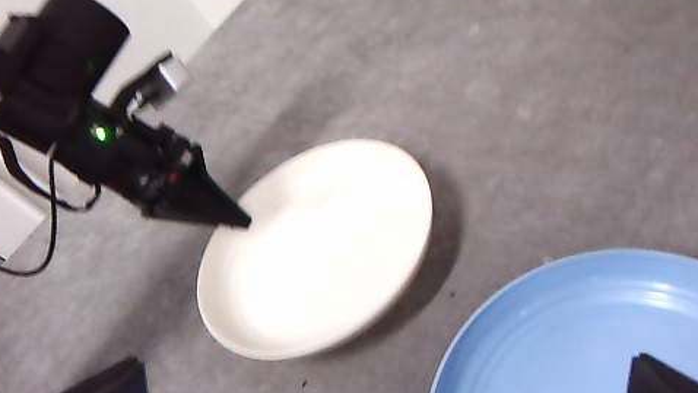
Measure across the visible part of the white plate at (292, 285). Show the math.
Real size ≈ 19.2 cm
Opposite edges: (223, 344), (410, 157)
Size in pixels = √((410 − 223)² + (344 − 157)²) = 264 px
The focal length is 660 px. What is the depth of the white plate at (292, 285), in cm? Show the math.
Depth = focal length × real size ÷ size in pixels = 660 × 19.2 ÷ 264 = 48.0 cm
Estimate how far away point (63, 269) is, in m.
0.688
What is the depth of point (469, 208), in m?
0.485
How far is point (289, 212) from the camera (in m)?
0.553
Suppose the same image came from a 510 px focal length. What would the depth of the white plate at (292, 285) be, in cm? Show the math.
Depth = focal length × real size ÷ size in pixels = 510 × 19.2 ÷ 264 = 37.1 cm
